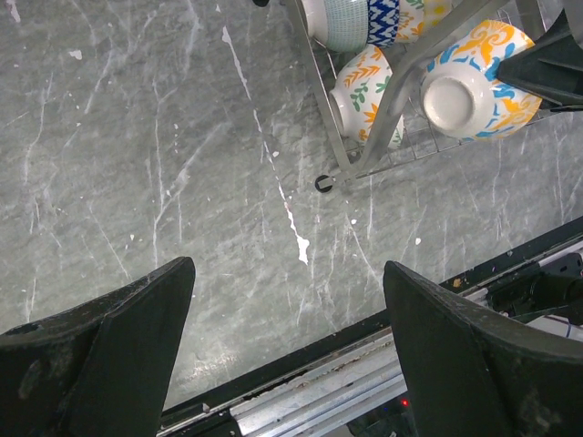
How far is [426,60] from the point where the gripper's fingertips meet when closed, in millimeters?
172

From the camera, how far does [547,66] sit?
0.978 feet

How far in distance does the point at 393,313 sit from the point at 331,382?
39.3 centimetres

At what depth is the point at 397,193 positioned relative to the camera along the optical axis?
1.700 feet

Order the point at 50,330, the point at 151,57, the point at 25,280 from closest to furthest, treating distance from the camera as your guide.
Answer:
the point at 50,330
the point at 25,280
the point at 151,57

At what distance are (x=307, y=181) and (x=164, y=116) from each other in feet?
0.650

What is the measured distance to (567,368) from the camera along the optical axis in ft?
0.162

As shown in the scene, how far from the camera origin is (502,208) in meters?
0.568

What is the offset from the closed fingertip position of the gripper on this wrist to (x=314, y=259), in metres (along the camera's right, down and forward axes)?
(0.031, 0.034, 0.333)

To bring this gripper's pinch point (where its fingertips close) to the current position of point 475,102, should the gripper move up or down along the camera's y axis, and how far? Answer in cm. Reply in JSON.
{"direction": "up", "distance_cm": 12.5}

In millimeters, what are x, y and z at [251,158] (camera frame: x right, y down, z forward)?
(-50, -81, 463)

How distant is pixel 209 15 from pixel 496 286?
22.54 inches

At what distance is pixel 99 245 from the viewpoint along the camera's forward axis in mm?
413

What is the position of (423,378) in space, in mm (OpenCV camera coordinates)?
(39, 46, 104)

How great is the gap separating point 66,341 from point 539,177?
0.704 metres

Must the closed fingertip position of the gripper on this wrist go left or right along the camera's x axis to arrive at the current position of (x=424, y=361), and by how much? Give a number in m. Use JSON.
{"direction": "right", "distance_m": 0.038}

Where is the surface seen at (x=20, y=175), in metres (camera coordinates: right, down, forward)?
(-0.302, -0.051, 0.394)

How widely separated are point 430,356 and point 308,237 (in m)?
0.382

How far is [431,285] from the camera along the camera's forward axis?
111mm

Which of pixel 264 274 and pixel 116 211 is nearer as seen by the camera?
pixel 116 211

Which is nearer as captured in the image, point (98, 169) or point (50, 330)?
point (50, 330)

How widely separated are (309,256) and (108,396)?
402mm

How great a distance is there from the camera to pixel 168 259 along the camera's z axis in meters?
0.433

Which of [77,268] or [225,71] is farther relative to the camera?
[225,71]

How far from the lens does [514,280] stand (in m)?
0.560

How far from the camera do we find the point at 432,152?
53.7 centimetres

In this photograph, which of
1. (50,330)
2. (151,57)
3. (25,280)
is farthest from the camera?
(151,57)
